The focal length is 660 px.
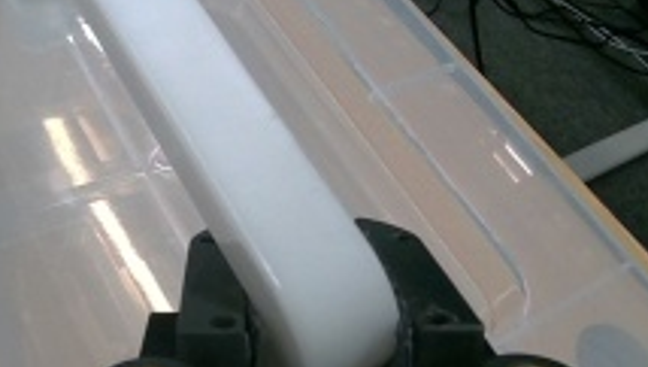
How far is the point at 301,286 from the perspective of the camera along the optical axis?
0.090 m

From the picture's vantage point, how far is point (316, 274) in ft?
0.300

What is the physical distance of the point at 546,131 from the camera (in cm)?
154.2

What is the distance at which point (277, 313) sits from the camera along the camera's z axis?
0.290ft

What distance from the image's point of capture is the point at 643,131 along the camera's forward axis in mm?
1599

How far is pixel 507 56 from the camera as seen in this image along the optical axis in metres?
1.657

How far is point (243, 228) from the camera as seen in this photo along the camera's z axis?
9.3 cm
